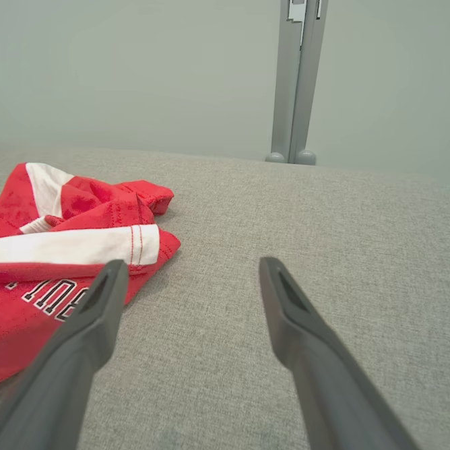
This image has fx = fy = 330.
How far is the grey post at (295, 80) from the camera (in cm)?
56.1
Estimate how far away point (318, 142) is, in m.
0.618
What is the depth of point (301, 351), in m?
0.074
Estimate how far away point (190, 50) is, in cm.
58.2
